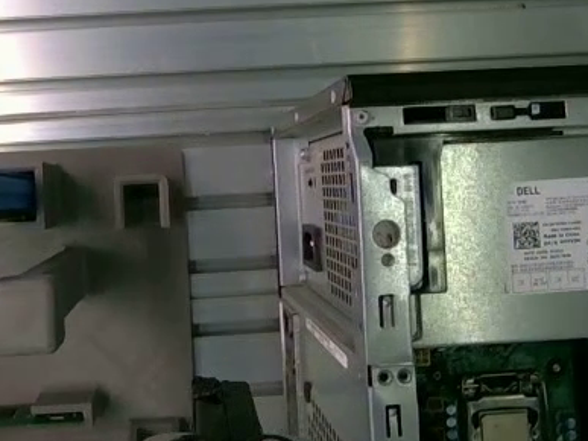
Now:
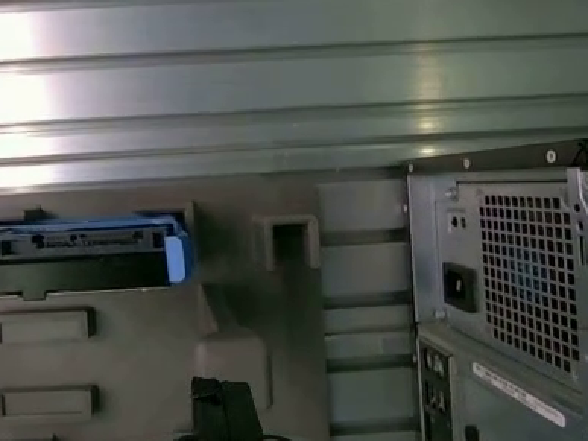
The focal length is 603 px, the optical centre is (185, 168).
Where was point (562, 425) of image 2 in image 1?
[346, 365]
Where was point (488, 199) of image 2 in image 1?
[325, 155]
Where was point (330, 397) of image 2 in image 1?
[195, 362]
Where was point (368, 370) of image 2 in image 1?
[235, 334]
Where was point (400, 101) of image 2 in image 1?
[269, 66]
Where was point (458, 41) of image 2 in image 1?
[329, 7]
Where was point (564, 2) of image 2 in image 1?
out of view
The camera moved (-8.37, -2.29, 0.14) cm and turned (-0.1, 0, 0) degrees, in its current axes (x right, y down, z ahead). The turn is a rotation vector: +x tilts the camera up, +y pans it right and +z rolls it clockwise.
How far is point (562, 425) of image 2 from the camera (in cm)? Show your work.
In image 1: (346, 365)
Lens distortion: small
Without the rotation = (346, 365) rotated by (0.1, 0, 0) degrees = (346, 364)
Parallax in x = 346 - 562 = -216 px
Pixels from centre = 346 - 185 = 161 px
Depth = (focal length * move right - pixels from centre * move ahead) / parallax = (603 * (-8.37) - 161 * 0.14) / (-216) = (-5047.11 - 22.54) / (-216) = -5069.65 / (-216) = 23.5 cm
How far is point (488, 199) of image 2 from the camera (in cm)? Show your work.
In image 1: (325, 155)
Lens distortion: small
Without the rotation = (325, 155) rotated by (0.1, 0, 0) degrees = (325, 154)
Parallax in x = 325 - 488 = -163 px
Pixels from centre = 325 - 185 = 140 px
Depth = (focal length * move right - pixels from centre * move ahead) / parallax = (603 * (-8.37) - 140 * 0.14) / (-163) = (-5047.11 - 19.6) / (-163) = -5066.71 / (-163) = 31.1 cm
